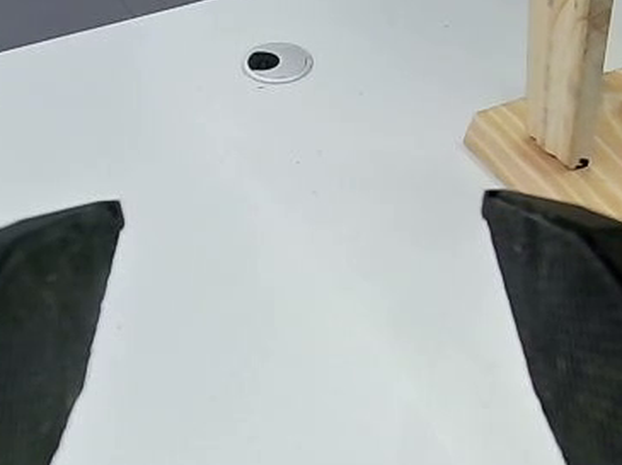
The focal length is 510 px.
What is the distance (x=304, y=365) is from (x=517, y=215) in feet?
0.636

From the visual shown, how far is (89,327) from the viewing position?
0.280 ft

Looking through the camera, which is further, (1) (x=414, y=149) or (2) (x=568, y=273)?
(1) (x=414, y=149)

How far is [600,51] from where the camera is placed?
0.876 feet

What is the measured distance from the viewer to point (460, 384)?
0.264 m

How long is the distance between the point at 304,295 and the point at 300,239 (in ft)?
0.129

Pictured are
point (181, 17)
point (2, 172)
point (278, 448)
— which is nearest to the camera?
point (278, 448)

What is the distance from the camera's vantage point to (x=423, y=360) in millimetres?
271

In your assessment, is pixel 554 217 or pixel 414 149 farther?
pixel 414 149

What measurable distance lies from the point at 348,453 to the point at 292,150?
0.200 meters

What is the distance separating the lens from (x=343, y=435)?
9.65 inches

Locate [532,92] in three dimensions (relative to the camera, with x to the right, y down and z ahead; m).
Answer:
(0.129, -0.083, 0.307)

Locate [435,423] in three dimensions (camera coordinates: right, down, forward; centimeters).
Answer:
(5.7, 8.7, 25.1)

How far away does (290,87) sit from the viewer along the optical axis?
16.07 inches

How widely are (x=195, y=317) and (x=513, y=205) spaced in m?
0.217

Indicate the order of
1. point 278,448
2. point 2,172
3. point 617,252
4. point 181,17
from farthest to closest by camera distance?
1. point 181,17
2. point 2,172
3. point 278,448
4. point 617,252

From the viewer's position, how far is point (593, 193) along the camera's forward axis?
1.002 feet

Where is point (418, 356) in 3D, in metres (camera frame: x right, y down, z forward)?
(0.054, 0.062, 0.271)

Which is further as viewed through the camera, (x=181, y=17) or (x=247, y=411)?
(x=181, y=17)

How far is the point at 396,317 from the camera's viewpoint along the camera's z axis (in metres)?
0.285

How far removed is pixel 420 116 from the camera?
0.392 m

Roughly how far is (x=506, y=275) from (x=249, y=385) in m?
0.187

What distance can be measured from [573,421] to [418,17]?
0.476 meters
